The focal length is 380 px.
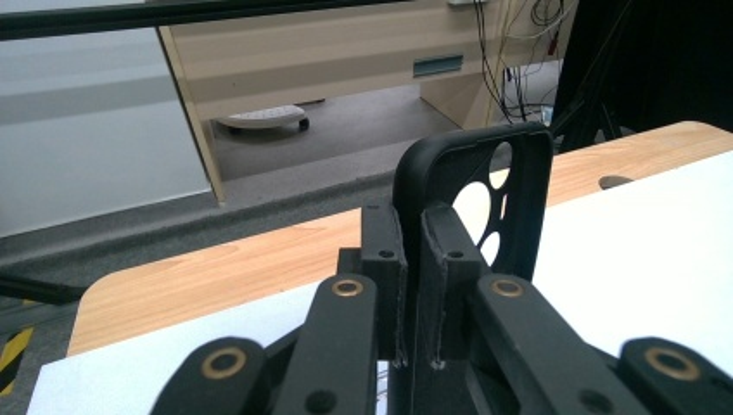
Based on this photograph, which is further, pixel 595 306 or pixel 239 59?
pixel 239 59

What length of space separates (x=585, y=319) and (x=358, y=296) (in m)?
0.263

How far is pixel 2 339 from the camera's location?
1011 mm

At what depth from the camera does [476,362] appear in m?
0.075

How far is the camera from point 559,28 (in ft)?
4.978

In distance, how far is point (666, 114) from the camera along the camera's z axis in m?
1.330

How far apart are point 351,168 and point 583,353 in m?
1.540

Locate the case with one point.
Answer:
(483,196)

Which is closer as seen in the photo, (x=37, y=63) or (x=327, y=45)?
(x=37, y=63)

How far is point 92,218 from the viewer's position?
125.1 centimetres

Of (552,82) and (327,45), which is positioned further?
(552,82)

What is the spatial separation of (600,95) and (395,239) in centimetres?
153.5

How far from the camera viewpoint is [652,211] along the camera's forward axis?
1.182 feet

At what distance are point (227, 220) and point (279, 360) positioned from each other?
136.0cm

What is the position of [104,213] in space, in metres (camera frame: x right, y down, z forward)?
(-0.884, 0.021, 1.250)

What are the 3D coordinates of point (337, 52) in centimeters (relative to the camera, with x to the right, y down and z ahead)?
(-10.1, -52.5, 127.1)

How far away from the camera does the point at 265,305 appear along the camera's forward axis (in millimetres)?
286

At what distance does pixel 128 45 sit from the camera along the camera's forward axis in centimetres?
100.3
